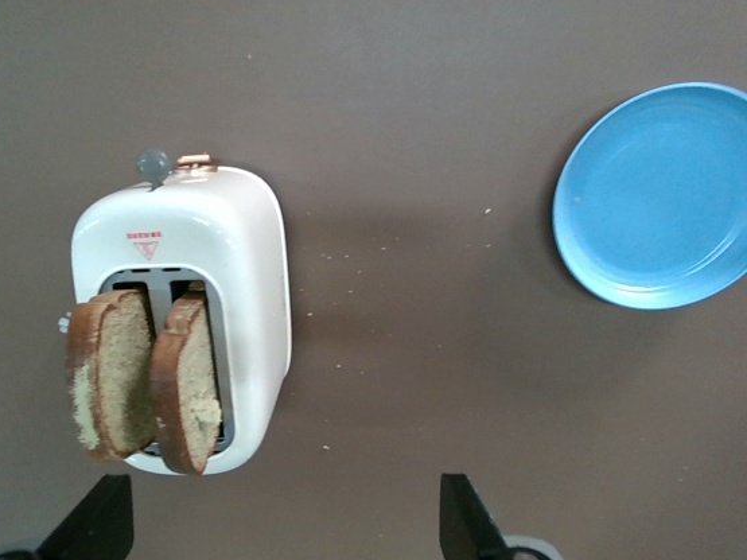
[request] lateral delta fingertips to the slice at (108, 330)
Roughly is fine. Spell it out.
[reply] twelve centimetres to the left
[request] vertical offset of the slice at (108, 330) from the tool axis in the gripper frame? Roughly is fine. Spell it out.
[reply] two centimetres up
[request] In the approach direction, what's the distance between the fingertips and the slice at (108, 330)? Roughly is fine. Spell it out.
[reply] fifteen centimetres
